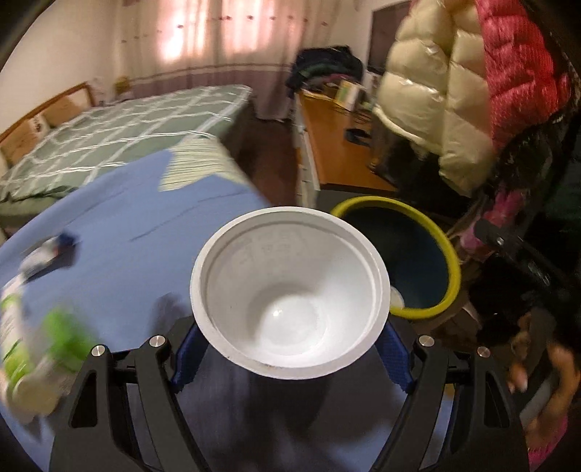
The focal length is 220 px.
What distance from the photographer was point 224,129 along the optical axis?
3.269ft

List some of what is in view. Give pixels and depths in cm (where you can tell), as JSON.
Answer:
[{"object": "bed", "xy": [127, 123], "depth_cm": 107.3}, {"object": "white plastic bowl", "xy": [291, 291], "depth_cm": 11.4}, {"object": "wrapper", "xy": [47, 251]}, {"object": "blue-covered table", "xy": [145, 225], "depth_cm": 22.4}, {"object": "wooden desk", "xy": [341, 145], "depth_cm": 87.0}]

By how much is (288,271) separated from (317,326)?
0.03m

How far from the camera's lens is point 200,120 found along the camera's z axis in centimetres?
98.7

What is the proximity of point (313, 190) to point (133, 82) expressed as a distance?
3.33 metres

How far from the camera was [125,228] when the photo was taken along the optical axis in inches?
8.53

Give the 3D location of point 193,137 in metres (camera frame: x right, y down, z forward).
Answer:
(-0.404, -0.434, 0.817)

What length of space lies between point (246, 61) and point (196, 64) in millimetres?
669

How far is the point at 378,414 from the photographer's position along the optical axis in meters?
0.12

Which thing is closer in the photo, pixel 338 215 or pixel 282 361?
pixel 282 361

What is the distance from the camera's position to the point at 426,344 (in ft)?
0.21

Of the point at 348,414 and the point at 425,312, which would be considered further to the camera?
the point at 425,312

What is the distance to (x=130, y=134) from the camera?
3.000ft

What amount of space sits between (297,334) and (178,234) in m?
0.18

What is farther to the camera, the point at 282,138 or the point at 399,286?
the point at 282,138

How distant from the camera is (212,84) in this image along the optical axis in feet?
7.46

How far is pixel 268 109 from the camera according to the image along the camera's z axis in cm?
253.5

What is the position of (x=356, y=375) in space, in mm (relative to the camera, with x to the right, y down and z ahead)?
(54, 107, 146)
